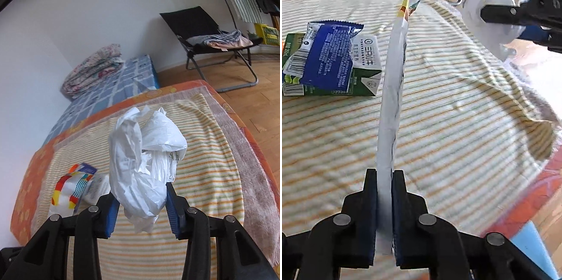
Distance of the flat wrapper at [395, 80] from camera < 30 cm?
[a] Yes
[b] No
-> a
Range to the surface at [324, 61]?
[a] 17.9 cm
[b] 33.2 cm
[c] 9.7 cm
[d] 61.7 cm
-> a
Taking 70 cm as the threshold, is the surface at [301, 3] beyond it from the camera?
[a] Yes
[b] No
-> b
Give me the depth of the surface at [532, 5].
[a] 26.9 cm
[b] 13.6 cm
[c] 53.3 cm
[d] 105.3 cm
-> b
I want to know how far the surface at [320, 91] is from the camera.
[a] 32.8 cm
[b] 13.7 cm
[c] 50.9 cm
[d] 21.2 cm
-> d
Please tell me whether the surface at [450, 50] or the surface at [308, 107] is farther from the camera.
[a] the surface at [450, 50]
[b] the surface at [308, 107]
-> a
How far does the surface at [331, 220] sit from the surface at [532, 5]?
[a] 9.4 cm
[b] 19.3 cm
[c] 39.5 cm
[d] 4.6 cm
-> b
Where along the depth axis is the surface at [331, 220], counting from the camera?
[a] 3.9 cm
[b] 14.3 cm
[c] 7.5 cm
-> c
